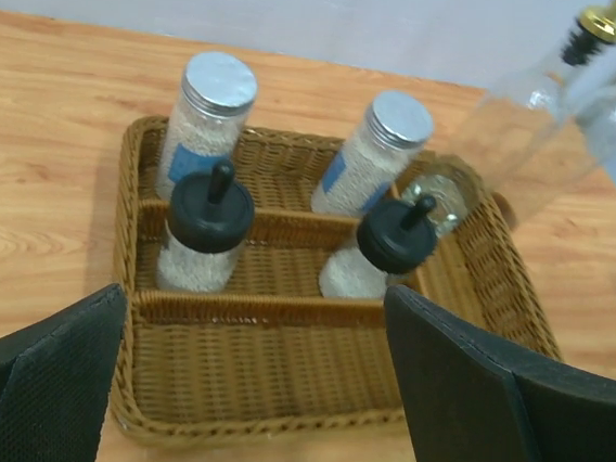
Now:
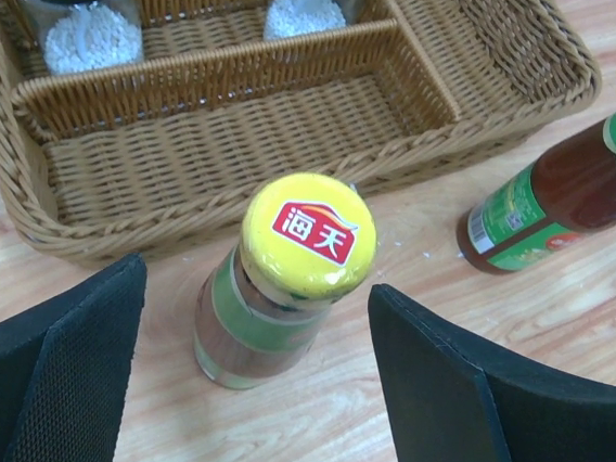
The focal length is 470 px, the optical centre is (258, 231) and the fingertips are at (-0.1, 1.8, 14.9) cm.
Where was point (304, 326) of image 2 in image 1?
out of view
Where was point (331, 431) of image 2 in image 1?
out of view
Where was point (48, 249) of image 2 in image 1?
[131, 436]
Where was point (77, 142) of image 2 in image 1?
[160, 329]
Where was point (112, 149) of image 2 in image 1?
[184, 341]
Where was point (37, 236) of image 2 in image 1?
[125, 422]
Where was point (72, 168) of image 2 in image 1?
[150, 350]
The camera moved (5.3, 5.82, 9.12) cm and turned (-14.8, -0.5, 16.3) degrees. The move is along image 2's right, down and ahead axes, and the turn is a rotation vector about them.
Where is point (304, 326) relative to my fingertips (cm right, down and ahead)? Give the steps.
Same point in image 1: out of view, so can't triangulate
Depth by eye ≈ 13.7 cm
Right of the camera = (x − centre x) × depth ÷ focal length = (304 − 258) × 13.7 ÷ 470 = 1.3 cm
Down from the camera = (y − centre y) × depth ÷ focal length = (326 − 231) × 13.7 ÷ 470 = 2.8 cm
Offset = (right, down, depth) − fingertips = (1.3, 2.8, 13.7) − (-0.1, 1.8, 14.9) = (1.4, 1.0, -1.2) cm
If I closed now, would that point be between the fingertips? yes
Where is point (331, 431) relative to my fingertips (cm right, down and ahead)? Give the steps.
Same point in image 1: out of view, so can't triangulate
Depth by eye ≈ 27.4 cm
Right of the camera = (x − centre x) × depth ÷ focal length = (331 − 258) × 27.4 ÷ 470 = 4.3 cm
Down from the camera = (y − centre y) × depth ÷ focal length = (431 − 231) × 27.4 ÷ 470 = 11.7 cm
Offset = (right, down, depth) − fingertips = (4.3, 11.7, 27.4) − (-0.1, 1.8, 14.9) = (4.4, 9.9, 12.5) cm
If I closed now, would that point be between the fingertips? no
